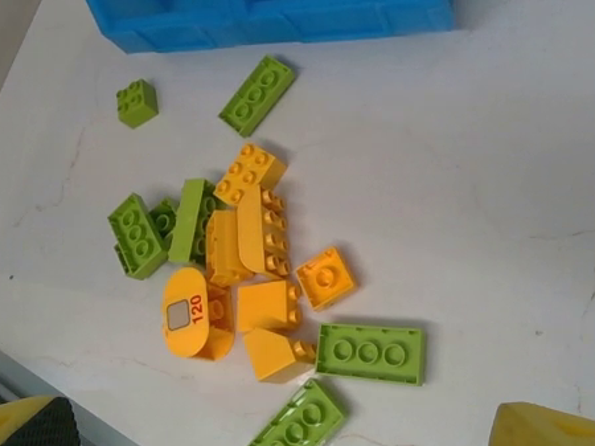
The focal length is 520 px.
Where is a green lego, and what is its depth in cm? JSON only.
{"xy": [271, 78], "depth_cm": 41.0}
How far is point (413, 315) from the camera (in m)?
0.311
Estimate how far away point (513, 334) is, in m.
0.281
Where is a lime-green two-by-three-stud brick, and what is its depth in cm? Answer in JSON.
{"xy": [136, 99], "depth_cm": 46.5}
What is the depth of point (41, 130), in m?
0.569
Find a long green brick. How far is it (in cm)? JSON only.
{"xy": [139, 248], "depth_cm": 39.7}
